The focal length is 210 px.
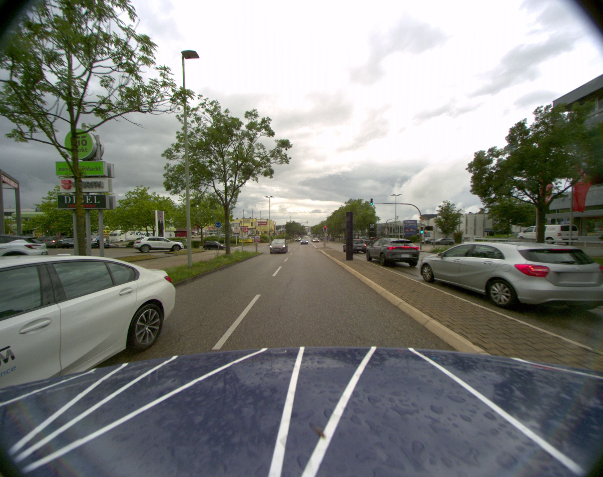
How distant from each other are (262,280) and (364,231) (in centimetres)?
7312

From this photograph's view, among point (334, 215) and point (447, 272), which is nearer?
point (447, 272)

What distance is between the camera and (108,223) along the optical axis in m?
34.0

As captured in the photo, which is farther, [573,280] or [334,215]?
[334,215]

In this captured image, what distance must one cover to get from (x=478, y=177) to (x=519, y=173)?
6.62 feet

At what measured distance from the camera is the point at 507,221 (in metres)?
53.6

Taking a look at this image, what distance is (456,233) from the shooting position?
5675 cm

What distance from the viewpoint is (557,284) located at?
387 centimetres

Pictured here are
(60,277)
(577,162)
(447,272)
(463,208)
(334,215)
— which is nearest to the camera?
(60,277)

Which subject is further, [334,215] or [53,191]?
[334,215]

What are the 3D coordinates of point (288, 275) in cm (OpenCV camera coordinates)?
(-63, 156, 964)

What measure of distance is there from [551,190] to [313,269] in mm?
17873

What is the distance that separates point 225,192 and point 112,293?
42.9 feet

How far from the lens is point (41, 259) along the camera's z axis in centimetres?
1048

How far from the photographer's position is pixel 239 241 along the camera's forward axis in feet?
178

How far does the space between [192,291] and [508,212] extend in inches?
2779

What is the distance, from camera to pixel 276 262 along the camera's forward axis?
15.0 meters

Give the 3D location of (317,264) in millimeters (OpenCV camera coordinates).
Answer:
(924, 1476, 13403)

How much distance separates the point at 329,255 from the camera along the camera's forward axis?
60.4 ft

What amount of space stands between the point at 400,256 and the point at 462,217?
66.1 m

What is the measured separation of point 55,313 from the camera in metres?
2.12

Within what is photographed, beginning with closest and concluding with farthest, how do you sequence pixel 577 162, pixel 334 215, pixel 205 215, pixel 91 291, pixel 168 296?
pixel 91 291
pixel 168 296
pixel 577 162
pixel 205 215
pixel 334 215

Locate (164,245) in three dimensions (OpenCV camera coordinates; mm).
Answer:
(-13739, 439, 21116)
